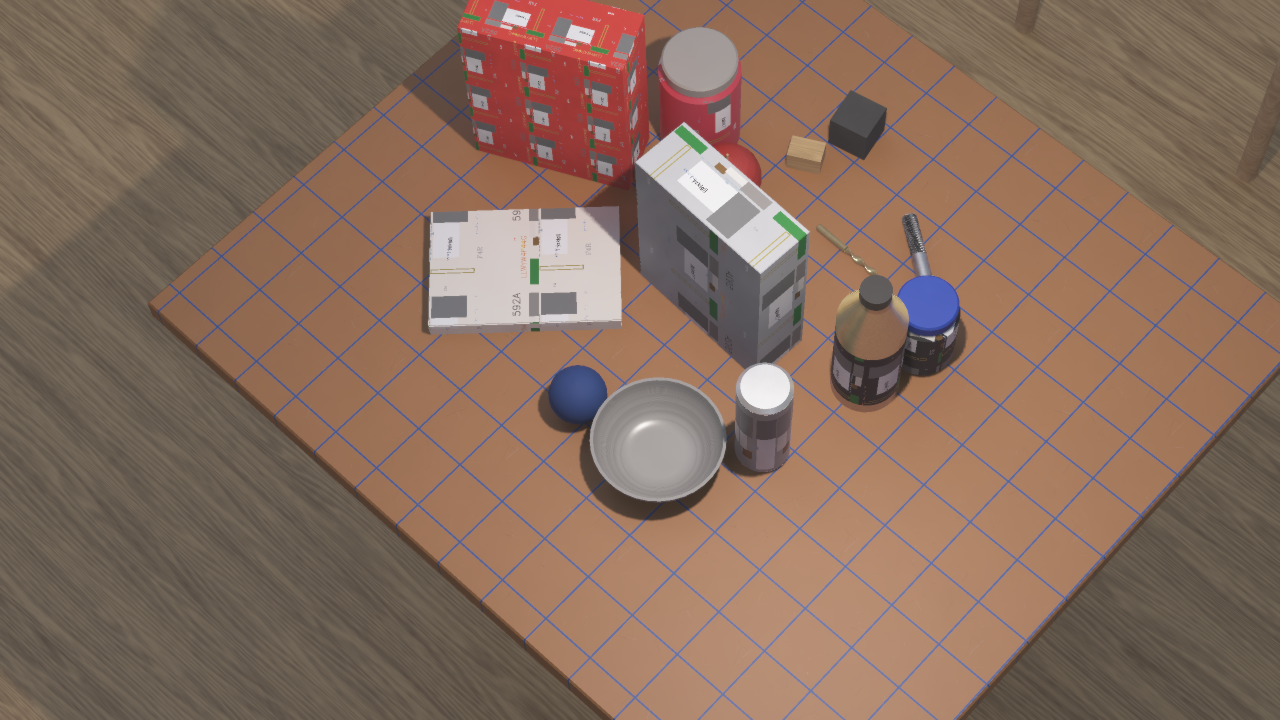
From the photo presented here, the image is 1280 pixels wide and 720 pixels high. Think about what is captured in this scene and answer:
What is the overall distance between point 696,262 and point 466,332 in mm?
259

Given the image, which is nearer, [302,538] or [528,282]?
[528,282]

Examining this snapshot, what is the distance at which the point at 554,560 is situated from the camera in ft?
7.399

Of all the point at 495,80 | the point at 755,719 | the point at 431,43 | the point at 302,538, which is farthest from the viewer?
the point at 431,43

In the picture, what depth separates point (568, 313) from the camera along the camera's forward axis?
92.70 inches

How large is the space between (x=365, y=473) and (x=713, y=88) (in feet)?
1.643

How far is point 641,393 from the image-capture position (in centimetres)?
230.4

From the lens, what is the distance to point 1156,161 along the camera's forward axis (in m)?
3.315

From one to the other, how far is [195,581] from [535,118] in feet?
3.236

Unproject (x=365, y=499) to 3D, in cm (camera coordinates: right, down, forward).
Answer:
(-26.2, 13.3, 229.2)

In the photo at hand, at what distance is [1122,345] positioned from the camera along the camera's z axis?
7.687 feet

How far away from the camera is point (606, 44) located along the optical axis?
225.6 cm

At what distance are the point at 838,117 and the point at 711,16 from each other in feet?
0.670

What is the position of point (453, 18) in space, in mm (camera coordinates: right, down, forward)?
(-268, -491, 3454)

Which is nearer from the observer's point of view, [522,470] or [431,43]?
[522,470]

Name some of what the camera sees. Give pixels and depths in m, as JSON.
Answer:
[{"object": "box", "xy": [558, 85], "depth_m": 2.302}, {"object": "block", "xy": [806, 154], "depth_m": 2.424}]

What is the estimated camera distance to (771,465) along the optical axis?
89.59 inches

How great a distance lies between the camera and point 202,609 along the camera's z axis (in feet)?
10.005
